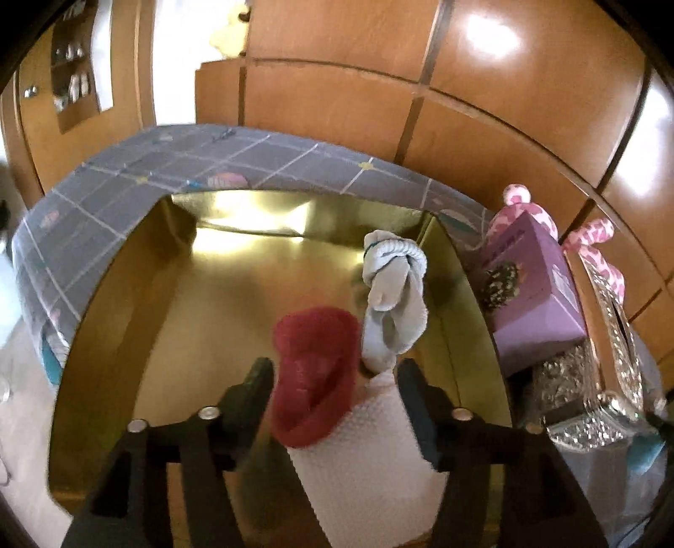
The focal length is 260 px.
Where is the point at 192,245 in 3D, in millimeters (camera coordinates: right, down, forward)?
(-144, -50, 231)

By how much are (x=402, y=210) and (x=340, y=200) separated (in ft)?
0.202

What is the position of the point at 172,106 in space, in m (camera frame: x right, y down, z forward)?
(-1.010, -1.167, 1.048)

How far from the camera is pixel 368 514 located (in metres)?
0.110

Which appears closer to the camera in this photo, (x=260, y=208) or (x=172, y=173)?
(x=260, y=208)

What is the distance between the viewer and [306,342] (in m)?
0.151

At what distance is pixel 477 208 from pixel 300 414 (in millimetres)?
411

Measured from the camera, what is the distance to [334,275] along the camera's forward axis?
23.5cm

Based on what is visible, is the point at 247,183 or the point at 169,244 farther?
the point at 247,183

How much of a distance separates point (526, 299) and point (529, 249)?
0.048m

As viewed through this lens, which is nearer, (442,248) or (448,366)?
(448,366)

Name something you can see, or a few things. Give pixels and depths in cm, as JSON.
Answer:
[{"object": "gold-lined box", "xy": [127, 295], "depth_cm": 16.4}, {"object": "white textured cloth", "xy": [367, 455], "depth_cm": 13.1}, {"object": "purple box", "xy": [531, 291], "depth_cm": 13.8}, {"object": "knotted grey sock", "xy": [394, 299], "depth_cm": 17.4}]

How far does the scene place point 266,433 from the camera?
0.469 feet

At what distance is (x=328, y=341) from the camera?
0.497ft

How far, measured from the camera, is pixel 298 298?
213 millimetres

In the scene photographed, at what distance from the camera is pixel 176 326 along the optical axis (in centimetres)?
17.8

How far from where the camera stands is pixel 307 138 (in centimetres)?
44.2

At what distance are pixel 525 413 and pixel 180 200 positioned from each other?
37.1cm
